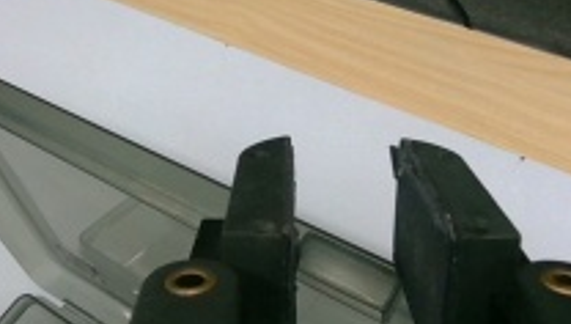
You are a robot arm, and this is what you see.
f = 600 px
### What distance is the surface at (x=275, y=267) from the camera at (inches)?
around 2.9 inches

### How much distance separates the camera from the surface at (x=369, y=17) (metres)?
around 0.423 metres

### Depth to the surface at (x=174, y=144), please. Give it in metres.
around 0.351 metres

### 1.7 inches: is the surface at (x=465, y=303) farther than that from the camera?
yes

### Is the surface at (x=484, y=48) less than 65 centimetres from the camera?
yes

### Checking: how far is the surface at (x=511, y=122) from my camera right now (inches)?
around 13.9 inches

